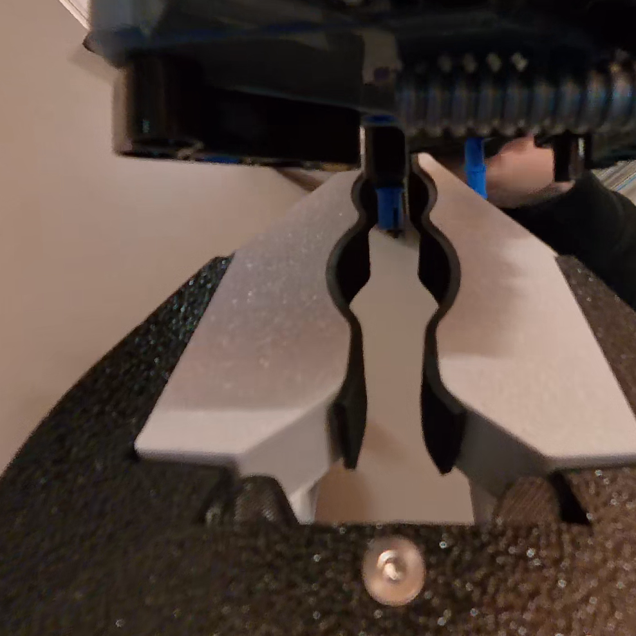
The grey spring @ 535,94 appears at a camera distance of 5.5 cm.
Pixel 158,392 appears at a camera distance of 7.9 cm.
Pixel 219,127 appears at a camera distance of 6.8 cm.
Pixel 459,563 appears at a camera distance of 5.5 cm.
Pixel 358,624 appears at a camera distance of 5.3 cm.
